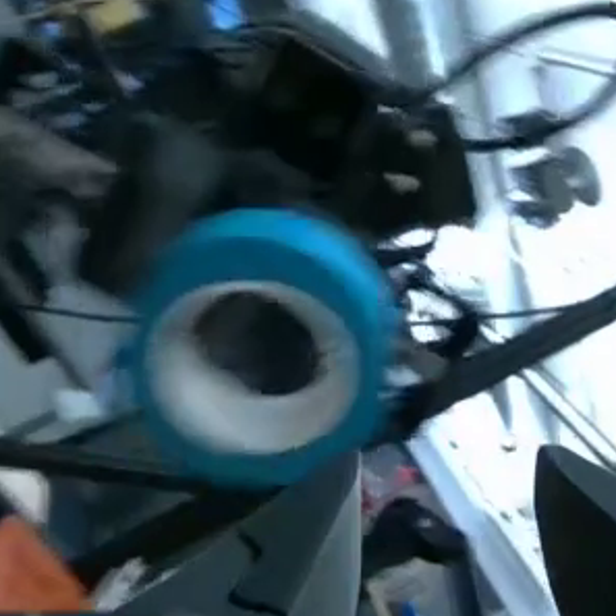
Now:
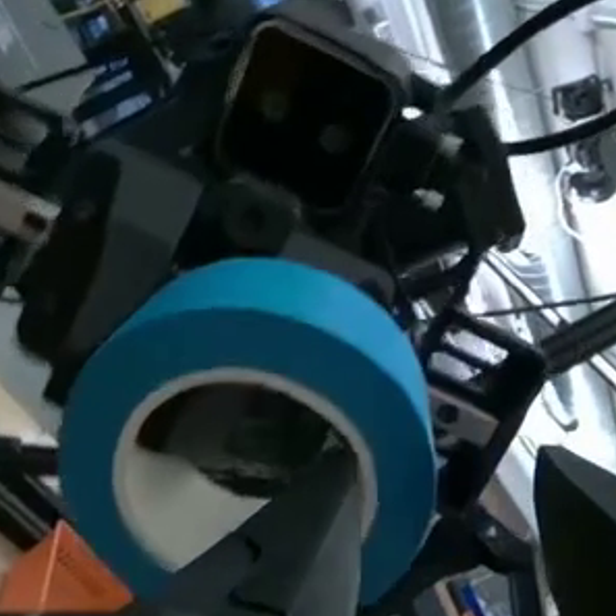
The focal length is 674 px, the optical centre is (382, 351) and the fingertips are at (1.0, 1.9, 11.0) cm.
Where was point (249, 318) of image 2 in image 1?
[272, 247]
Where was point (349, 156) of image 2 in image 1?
[339, 141]
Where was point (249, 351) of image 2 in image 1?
[273, 270]
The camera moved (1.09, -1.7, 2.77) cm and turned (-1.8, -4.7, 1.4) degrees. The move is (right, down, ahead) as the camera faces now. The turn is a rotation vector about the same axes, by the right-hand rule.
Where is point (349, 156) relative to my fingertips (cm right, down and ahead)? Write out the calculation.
Match in image 1: (339, 141)
Lens distortion: small
Corrected for the turn = (339, 141) rotated by (1.8, 4.7, -1.4) degrees = (389, 118)
Disparity in x = 389 - 349 = 40 px
Pixels from centre = 389 - 382 = 7 px
Depth = (focal length × move right - pixels from centre × move ahead) / disparity = (674 × 1.09 - 7 × 2.77) / 40 = (734.66 - 19.39) / 40 = 715.27 / 40 = 17.9 cm
Right of the camera = (x - centre x) × depth / focal length = (349 - 382) × 17.9 / 674 = -0.9 cm
Down from the camera = (y - centre y) × depth / focal length = (156 - 351) × 17.9 / 674 = -5.2 cm
Offset = (right, down, depth) - fingertips = (-0.9, -5.2, 17.9) - (1.0, 1.9, 11.0) = (-1.9, -7.1, 6.9) cm
Between the fingers? no
